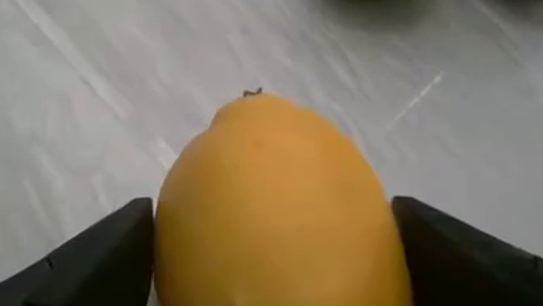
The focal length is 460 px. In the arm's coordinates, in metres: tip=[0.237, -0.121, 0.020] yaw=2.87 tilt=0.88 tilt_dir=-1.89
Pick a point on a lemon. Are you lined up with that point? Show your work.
Lemon: at (283, 254)
Going straight down, the gripper lands at: (274, 221)
Error right in the image ≈ -0.002 m
Error up in the image ≈ -0.015 m
Image right, in the arm's axes = (cos(yaw), sin(yaw)) = (cos(2.87), sin(2.87)) = (-0.963, 0.268)
Image up, in the arm's axes = (-sin(yaw), cos(yaw)) = (-0.268, -0.963)
Move = error right * image right + error up * image up = -0.002 * (-0.963, 0.268) + (-0.015) * (-0.268, -0.963) = (0.006, 0.014) m
Target = tip + move = (0.237, -0.121) + (0.006, 0.014) = (0.243, -0.107) m
Distance to move = sqrt(0.006^2 + 0.014^2) = 0.015 m
Lined up (within 0.02 m)? 0.015 < 0.02, so yes
